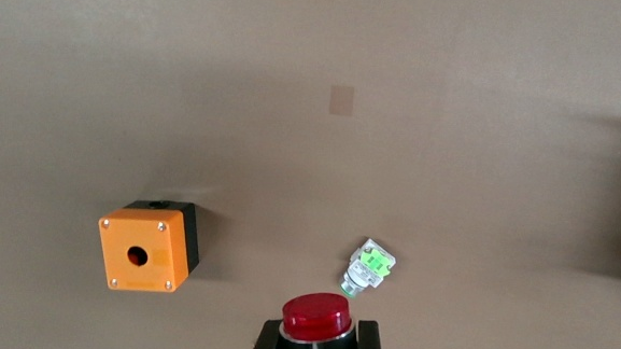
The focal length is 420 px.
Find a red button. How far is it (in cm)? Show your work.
Location: (314, 317)
Edges: (284, 322), (348, 312)
Span in the image = √((348 − 284)² + (322 − 312)²) = 65 px
Actual span ≈ 2.2 cm
Depth = focal length × actual span / span in the image = 420 × 2.2 / 65 = 14.2 cm
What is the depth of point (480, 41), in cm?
40.3
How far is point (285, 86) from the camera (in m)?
0.425
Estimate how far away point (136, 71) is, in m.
0.429
